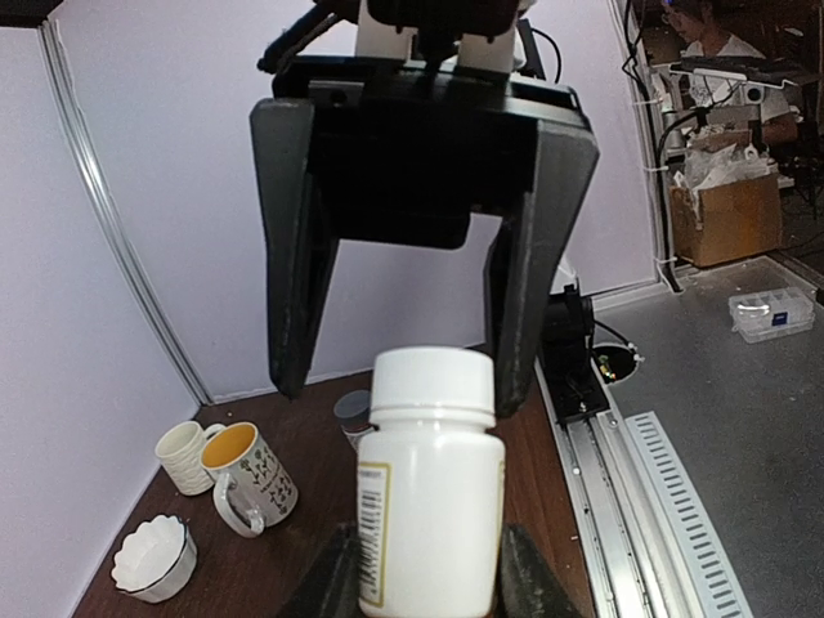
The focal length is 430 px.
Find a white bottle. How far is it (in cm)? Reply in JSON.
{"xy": [430, 470], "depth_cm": 8.1}
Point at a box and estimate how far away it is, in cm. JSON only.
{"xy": [737, 225], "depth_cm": 66.2}
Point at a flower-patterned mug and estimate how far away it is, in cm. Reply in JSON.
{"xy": [255, 495], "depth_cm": 47.2}
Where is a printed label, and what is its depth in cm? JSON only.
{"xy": [374, 475], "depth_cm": 8.5}
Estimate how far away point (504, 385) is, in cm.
10.4
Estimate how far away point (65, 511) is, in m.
0.48
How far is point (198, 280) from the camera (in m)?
0.80
